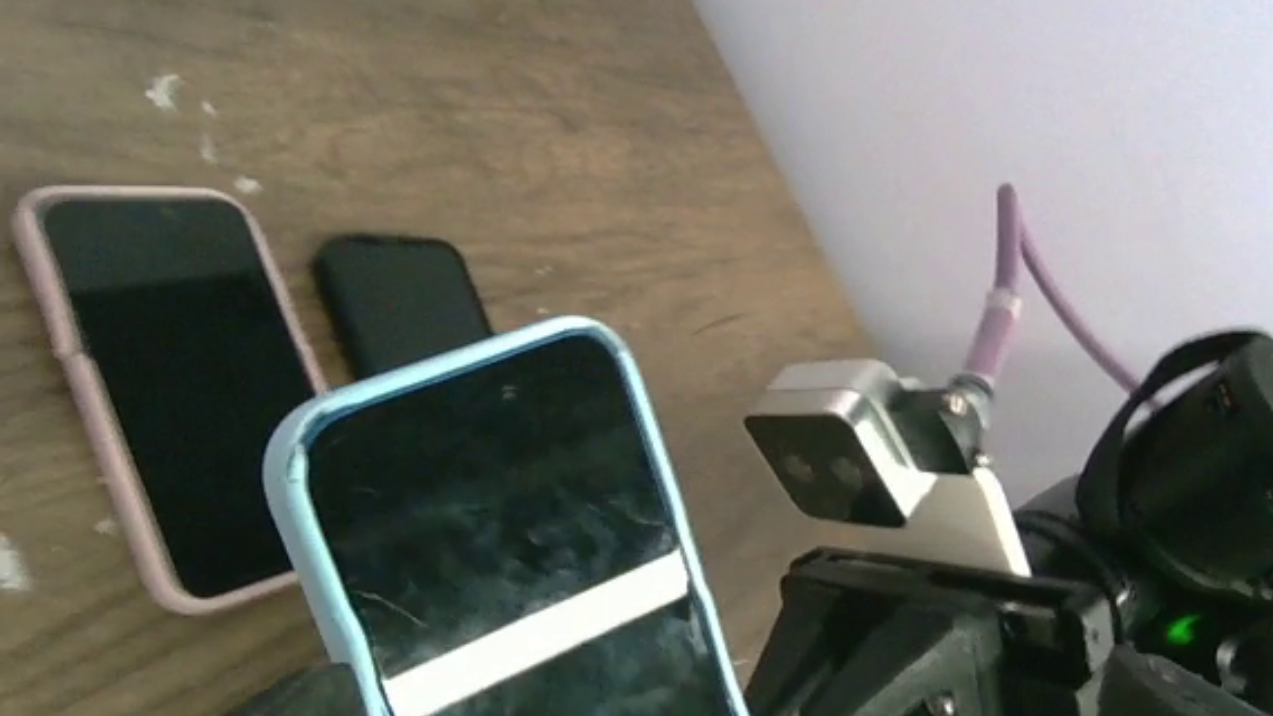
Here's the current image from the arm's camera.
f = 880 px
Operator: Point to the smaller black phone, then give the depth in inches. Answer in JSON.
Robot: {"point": [406, 303], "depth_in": 15.1}
